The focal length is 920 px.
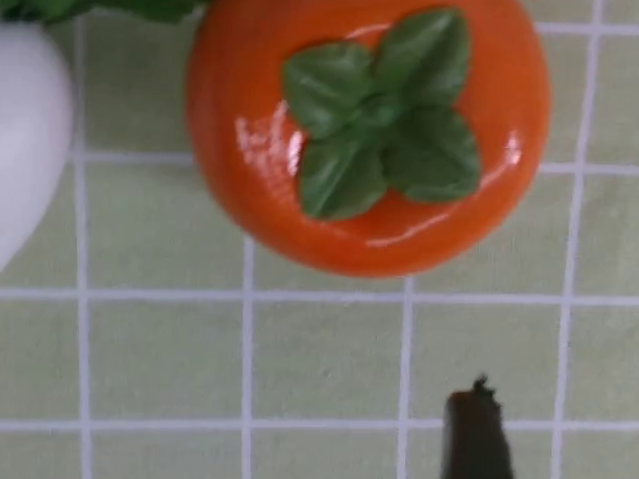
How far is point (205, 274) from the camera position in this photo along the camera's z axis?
0.891 ft

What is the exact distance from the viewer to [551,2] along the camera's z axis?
260 mm

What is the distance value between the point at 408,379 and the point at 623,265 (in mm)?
72

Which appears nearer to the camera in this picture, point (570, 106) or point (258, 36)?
point (258, 36)

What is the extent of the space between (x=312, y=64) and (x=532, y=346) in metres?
0.12

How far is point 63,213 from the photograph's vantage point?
266 millimetres

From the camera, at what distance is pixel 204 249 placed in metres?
0.27

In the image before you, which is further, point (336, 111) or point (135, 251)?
point (135, 251)

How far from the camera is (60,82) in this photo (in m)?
0.22

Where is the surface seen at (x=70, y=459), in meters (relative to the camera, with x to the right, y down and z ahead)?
(-0.076, 0.067, 0.282)

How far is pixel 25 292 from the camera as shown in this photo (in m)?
0.27

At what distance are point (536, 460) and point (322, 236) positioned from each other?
0.386ft

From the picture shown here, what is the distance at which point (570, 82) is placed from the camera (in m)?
0.26

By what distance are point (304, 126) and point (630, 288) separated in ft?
0.41

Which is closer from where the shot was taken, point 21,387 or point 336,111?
point 336,111

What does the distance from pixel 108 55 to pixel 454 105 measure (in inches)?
4.17

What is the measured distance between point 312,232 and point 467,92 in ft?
0.16

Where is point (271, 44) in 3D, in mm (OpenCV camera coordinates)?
(-10, -43, 200)

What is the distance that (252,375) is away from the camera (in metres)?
0.28

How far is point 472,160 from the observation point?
0.21 meters

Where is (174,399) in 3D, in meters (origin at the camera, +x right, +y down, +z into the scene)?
(-0.044, 0.049, 0.279)
